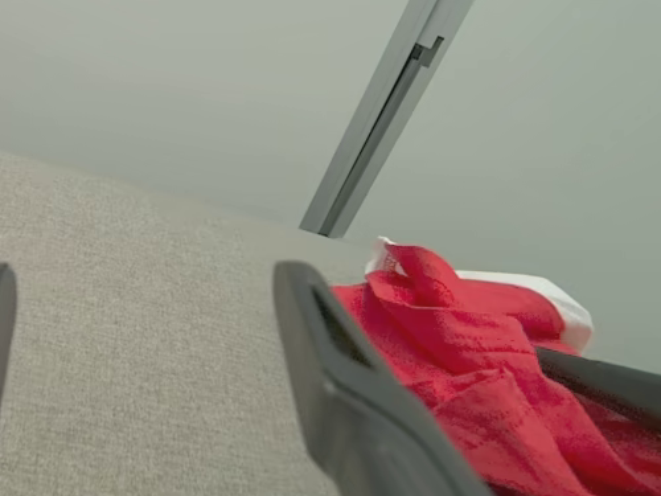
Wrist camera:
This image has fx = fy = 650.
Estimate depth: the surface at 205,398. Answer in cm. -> 27.6 centimeters
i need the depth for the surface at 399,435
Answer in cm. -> 7.6 centimeters
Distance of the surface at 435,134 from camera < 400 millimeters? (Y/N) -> N
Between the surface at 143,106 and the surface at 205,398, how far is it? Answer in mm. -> 516 millimeters
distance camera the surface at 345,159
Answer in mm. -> 823 millimeters
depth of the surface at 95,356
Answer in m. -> 0.268 meters
